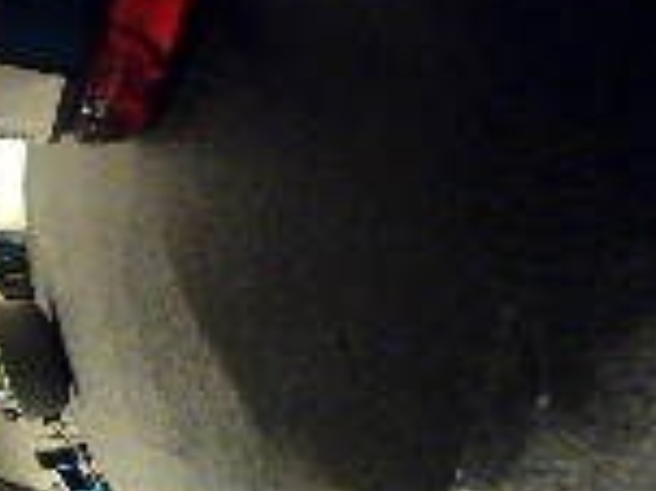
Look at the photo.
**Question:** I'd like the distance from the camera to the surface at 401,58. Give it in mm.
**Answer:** It's roughly 31 millimeters from the lens.

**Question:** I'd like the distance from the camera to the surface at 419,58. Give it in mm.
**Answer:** It's roughly 30 millimeters from the lens.

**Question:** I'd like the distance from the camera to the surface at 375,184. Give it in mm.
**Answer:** It's roughly 37 millimeters from the lens.

